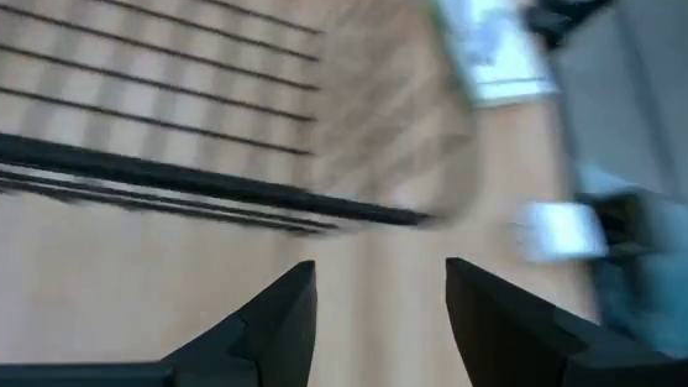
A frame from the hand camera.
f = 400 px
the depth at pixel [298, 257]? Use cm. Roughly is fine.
23cm
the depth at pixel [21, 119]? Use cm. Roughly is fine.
20cm
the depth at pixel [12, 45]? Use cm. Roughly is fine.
21cm
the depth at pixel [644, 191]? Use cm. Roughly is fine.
28cm
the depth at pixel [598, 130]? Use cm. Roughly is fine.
184cm
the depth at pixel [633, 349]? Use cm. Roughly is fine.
6cm
